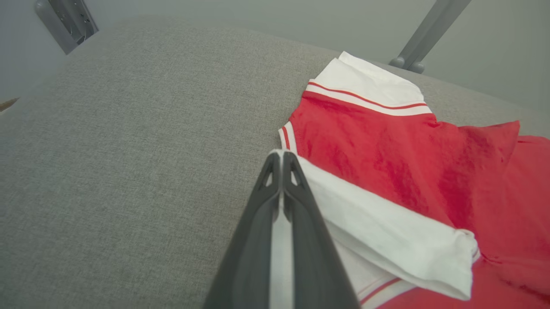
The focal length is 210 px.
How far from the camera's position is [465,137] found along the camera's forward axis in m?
0.226

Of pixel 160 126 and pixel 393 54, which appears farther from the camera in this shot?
pixel 393 54

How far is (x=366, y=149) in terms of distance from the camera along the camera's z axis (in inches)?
8.36

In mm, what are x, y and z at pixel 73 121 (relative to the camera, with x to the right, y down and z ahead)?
(-197, -26, 198)

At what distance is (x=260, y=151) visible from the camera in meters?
0.203

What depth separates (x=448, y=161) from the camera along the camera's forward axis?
215mm

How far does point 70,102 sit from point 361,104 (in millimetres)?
315

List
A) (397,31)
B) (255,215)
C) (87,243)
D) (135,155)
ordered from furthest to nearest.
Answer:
(397,31), (135,155), (87,243), (255,215)

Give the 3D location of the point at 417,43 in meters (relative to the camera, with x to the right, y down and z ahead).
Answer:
(0.395, -0.289, 0.565)

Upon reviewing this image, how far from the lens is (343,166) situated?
0.638 feet

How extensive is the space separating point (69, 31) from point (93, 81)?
1.859ft

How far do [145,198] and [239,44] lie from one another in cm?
23.4

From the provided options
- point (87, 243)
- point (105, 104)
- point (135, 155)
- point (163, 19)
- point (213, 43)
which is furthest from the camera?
point (163, 19)

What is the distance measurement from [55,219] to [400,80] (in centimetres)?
39.8

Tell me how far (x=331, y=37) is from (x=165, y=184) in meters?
0.595

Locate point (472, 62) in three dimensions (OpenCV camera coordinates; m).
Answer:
(0.574, -0.246, 0.579)

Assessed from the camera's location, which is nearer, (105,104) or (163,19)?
(105,104)

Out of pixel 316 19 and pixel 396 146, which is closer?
pixel 396 146

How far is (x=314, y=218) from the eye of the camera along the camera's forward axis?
0.229 feet

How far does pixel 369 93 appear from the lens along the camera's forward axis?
25.2cm

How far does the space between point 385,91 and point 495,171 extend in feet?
0.462

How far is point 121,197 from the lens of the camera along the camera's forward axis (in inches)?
6.51

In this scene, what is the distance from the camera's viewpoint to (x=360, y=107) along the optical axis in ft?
0.779
